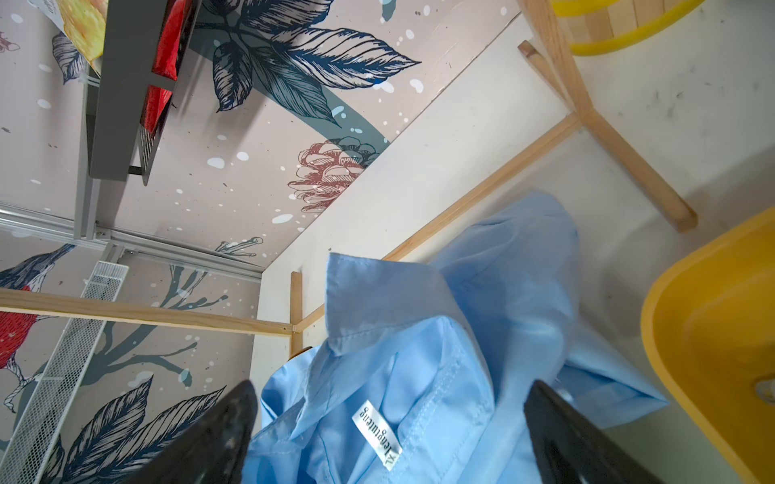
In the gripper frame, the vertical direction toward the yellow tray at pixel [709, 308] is down.
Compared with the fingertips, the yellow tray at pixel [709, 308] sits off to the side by 218 millimetres right.
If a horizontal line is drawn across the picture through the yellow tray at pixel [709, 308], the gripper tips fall below it.
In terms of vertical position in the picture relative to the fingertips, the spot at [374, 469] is further down.
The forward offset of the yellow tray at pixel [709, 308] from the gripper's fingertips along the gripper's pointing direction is 85 millimetres.
